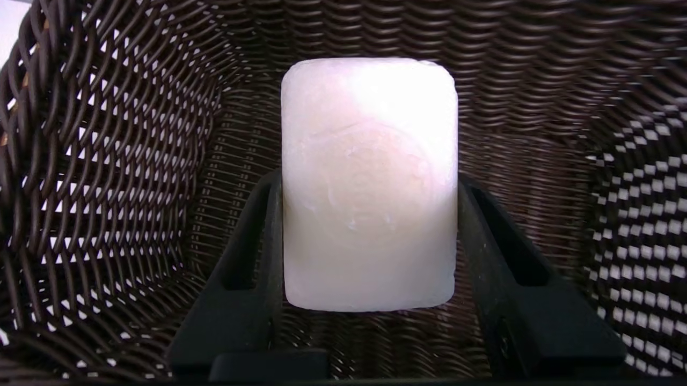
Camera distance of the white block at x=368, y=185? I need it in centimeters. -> That's 15.1 centimeters.
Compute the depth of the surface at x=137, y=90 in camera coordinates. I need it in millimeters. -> About 172 millimeters from the camera.
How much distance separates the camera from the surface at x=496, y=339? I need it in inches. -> The surface at x=496, y=339 sits about 4.4 inches away.
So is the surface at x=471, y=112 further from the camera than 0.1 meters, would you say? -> yes
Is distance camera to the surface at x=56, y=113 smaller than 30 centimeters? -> yes
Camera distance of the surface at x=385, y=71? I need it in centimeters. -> About 14.9 centimeters from the camera.
